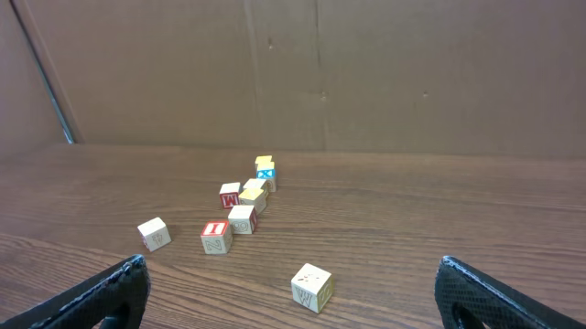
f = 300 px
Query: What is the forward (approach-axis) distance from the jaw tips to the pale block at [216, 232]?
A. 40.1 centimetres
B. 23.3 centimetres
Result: B. 23.3 centimetres
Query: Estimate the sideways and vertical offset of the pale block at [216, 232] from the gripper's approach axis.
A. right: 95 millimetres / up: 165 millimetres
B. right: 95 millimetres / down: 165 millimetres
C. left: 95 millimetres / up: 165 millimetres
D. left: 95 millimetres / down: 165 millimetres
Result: D. left: 95 millimetres / down: 165 millimetres
